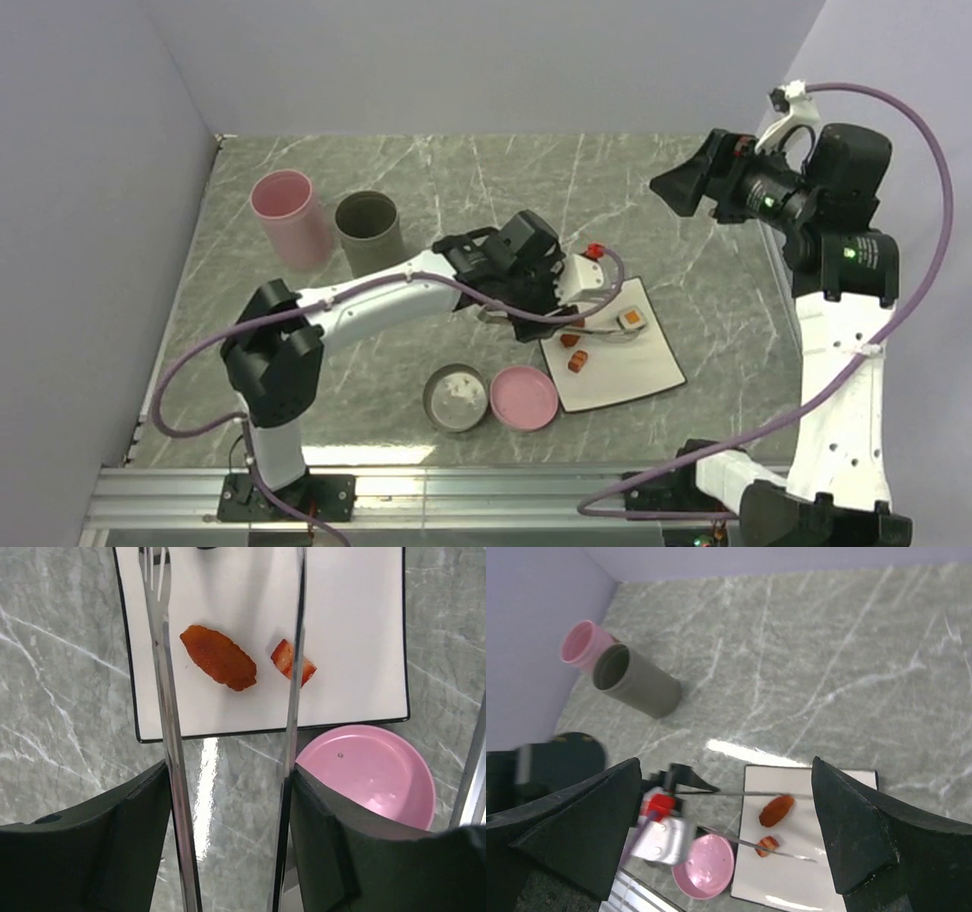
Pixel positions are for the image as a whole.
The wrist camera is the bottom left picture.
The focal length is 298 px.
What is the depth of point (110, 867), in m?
0.079
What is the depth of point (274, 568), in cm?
22.6
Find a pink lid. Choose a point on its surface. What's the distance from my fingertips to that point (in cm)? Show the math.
Where the fingertips would meet: pixel (230, 766), depth: about 14.9 cm
Pink lid: pixel (372, 779), depth: about 25.1 cm
Ahead = object depth - fingertip depth = 25.1 - 14.9 = 10.2 cm
Right of the fingertips: about 11.7 cm
Down from the fingertips: about 2.3 cm
Distance = sqrt(ahead^2 + right^2 + down^2) = sqrt(10.2^2 + 11.7^2 + 2.3^2) = 15.7 cm
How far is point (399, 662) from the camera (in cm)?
22.3
